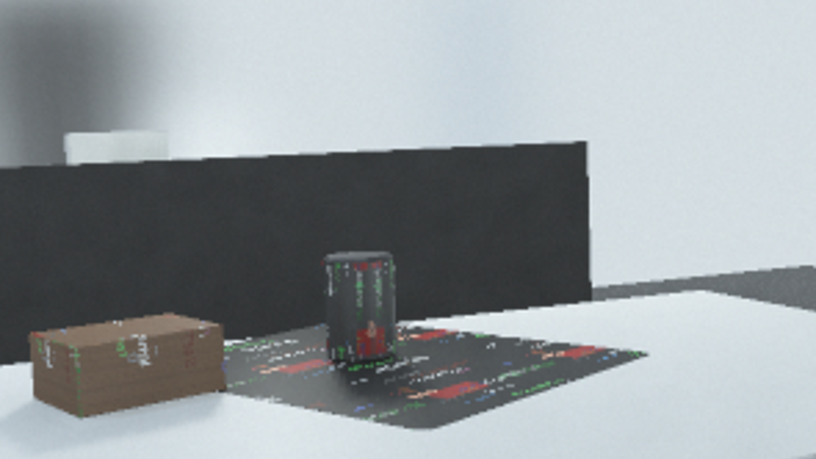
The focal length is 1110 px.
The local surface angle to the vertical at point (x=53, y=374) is 0°.
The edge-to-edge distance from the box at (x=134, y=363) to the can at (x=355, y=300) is 14 centimetres.
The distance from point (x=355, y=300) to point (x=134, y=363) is 24 centimetres.
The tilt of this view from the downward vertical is 85°.
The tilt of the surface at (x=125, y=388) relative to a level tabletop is 90°.
